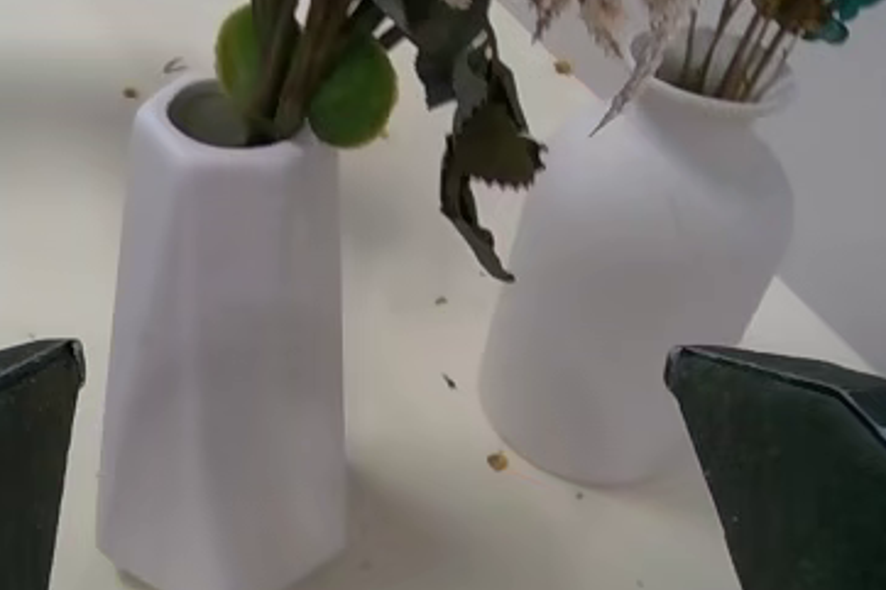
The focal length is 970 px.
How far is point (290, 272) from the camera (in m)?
0.221
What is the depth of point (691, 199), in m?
0.269
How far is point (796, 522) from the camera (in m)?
0.080
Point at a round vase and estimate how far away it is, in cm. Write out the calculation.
Position in the image: (632, 282)
Edge pixels: (518, 229), (742, 332)
Apparent size = √((742 - 518)² + (332 - 229)²) = 247 px
Physical size ≈ 7.6 cm
Depth = focal length · physical size / apparent size = 970 · 7.6 / 247 = 29.8 cm
